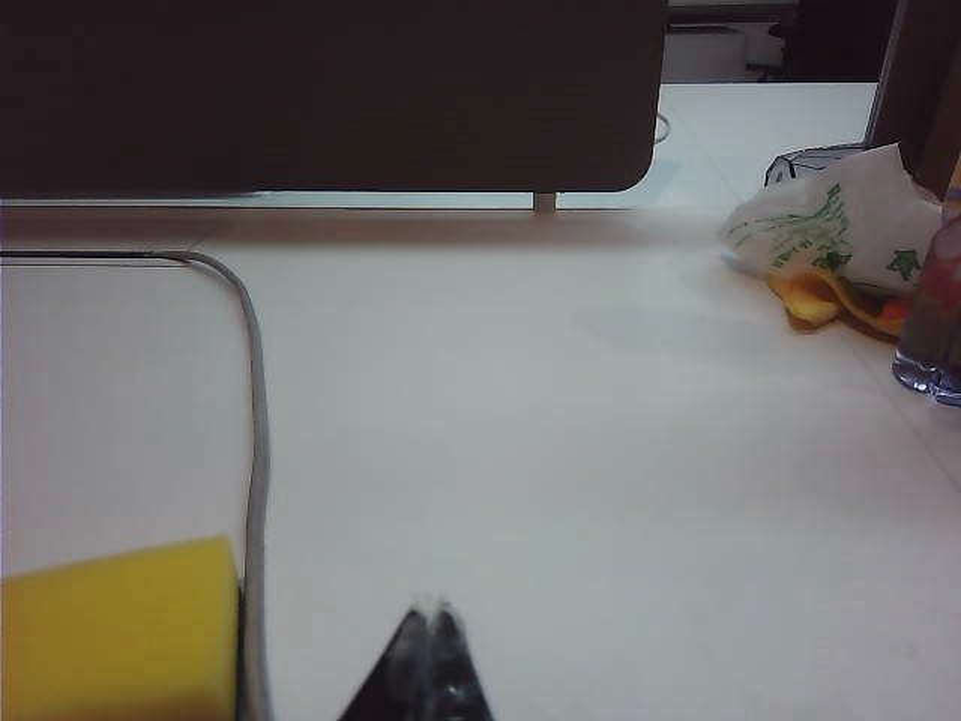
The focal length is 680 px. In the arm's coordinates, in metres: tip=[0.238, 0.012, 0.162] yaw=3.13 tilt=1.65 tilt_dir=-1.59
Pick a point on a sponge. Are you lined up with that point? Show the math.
Sponge: pixel (122, 633)
Going straight down, the gripper lands: below the image
Error right in the image ≈ -0.127 m
Error up in the image ≈ 0.096 m
Image right, in the arm's axes = (cos(yaw), sin(yaw)) = (cos(3.13), sin(3.13)) = (-1.000, 0.012)
Image up, in the arm's axes = (-sin(yaw), cos(yaw)) = (-0.012, -1.000)
Move = error right × image right + error up × image up = -0.127 × (-1.000, 0.012) + 0.096 × (-0.012, -1.000) = (0.126, -0.098) m
New position = tip + move = (0.238, 0.012) + (0.126, -0.098) = (0.364, -0.086) m
Length of the move = √(0.126² + (-0.098)²) = 0.160 m
Lined up (within 0.02 m)? 0.160 ≥ 0.02, so no
